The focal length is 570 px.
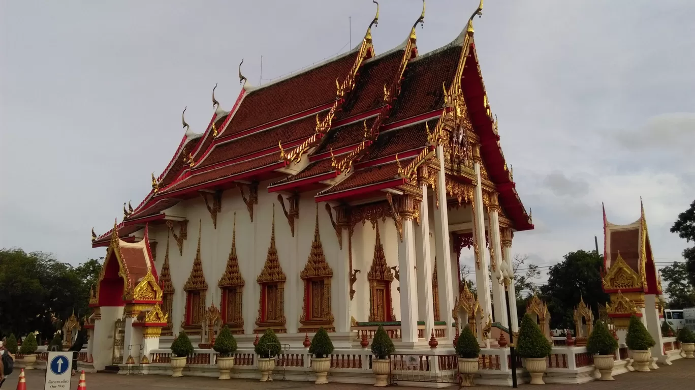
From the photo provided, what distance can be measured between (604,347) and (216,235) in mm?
10545

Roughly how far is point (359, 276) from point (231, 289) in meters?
4.17

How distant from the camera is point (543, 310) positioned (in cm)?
1241

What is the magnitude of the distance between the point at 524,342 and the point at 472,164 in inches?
251

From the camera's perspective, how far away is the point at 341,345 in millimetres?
12680

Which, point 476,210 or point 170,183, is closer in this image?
point 476,210

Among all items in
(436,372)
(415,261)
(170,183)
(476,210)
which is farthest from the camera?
(170,183)

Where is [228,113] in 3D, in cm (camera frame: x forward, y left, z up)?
(2116, 442, 302)

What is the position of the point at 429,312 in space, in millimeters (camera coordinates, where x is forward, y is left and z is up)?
(11891, -1701, -2458)

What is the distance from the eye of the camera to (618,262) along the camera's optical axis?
14.1 m

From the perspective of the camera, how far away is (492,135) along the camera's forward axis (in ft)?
52.0

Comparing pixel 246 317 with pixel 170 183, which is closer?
pixel 246 317

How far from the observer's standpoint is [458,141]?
1470 cm

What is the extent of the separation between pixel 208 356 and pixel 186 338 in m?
0.63

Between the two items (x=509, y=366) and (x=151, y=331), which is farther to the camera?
(x=151, y=331)

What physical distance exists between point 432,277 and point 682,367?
6.22 meters

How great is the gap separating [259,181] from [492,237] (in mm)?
6634

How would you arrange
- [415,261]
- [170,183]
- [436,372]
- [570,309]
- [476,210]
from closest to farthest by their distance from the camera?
[436,372]
[415,261]
[476,210]
[170,183]
[570,309]

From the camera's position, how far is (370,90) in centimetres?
1611

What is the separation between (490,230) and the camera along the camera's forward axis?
1614 centimetres

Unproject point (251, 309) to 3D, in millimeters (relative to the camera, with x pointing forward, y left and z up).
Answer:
(14953, 2512, -3011)

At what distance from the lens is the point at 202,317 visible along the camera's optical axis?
15672 millimetres

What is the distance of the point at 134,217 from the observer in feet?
59.7
